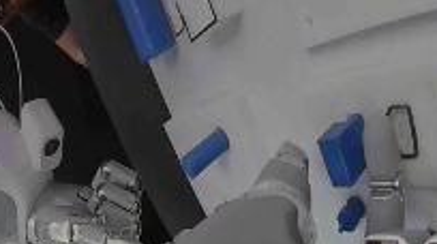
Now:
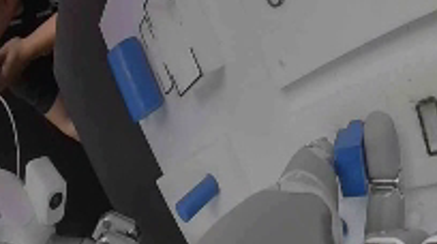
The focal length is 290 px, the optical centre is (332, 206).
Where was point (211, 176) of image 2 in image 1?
[221, 130]
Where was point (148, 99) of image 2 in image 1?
[157, 39]
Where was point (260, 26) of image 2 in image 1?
out of view
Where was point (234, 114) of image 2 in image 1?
[250, 67]
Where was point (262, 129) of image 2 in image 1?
[281, 88]
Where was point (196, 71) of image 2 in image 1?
[210, 16]
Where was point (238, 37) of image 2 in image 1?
out of view
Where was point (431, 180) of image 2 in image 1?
out of view
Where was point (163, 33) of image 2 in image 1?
out of view
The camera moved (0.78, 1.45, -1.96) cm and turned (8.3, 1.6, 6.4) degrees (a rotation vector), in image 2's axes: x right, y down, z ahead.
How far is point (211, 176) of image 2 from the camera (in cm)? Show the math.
Match in image 1: (221, 130)
Lens distortion: too large to triangulate
Depth ≈ 23.5 cm
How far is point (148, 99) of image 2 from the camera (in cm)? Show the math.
Match in image 1: (157, 39)
Lens distortion: too large to triangulate
Depth ≈ 23.0 cm
